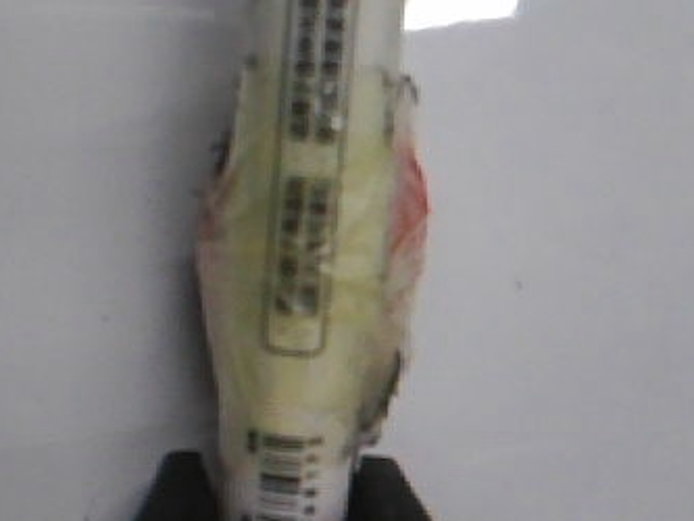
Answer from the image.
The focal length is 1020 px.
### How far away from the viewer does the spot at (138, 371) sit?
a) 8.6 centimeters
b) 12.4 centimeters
b

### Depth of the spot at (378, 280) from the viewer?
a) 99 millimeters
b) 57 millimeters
a

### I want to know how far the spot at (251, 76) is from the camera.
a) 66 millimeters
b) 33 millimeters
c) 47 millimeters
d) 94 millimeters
d

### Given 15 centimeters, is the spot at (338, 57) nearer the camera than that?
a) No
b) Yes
b

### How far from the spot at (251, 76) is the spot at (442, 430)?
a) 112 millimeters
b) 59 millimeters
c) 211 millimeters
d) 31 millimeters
b

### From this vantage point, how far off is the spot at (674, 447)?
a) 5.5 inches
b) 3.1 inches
a

